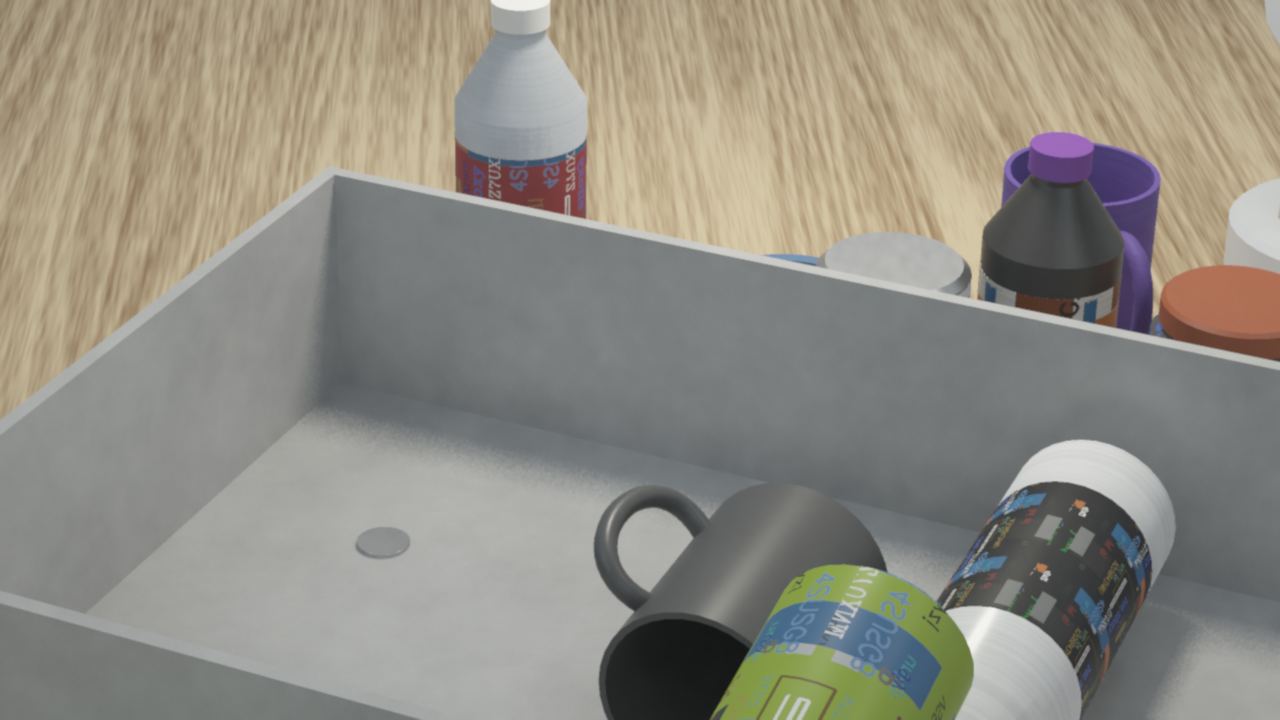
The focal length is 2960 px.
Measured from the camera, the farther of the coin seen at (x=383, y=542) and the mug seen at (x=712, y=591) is the coin.
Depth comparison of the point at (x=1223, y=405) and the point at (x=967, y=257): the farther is the point at (x=967, y=257).
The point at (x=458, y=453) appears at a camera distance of 145 centimetres.
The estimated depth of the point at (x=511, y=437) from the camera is 147 centimetres.
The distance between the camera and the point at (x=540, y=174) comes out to 151 centimetres.
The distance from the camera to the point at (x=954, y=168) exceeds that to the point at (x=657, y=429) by 32 centimetres.
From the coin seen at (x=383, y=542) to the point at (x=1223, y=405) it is 39 centimetres.
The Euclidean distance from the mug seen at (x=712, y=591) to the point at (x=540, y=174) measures 38 centimetres.
